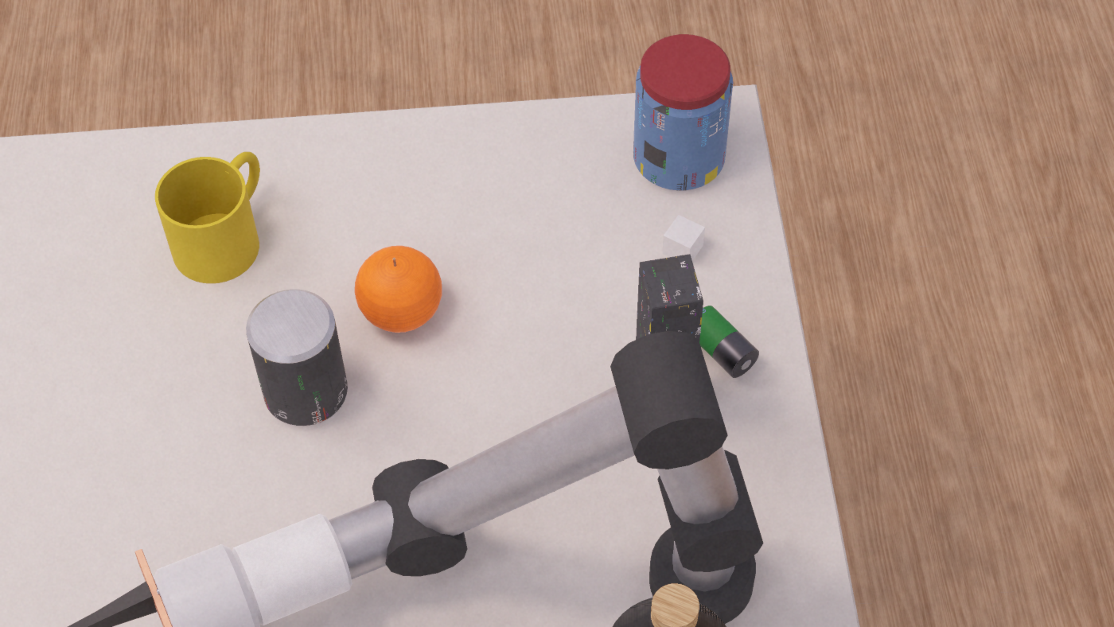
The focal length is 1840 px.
In camera coordinates, the battery seen at (726, 344) has a depth of 1.60 m.
In camera coordinates, the can seen at (297, 356) has a depth of 1.51 m.
In camera coordinates, point (812, 342) has a depth of 2.54 m.
In camera coordinates, point (807, 336) has a depth of 2.55 m.
In camera coordinates, the block seen at (683, 238) has a depth of 1.67 m.
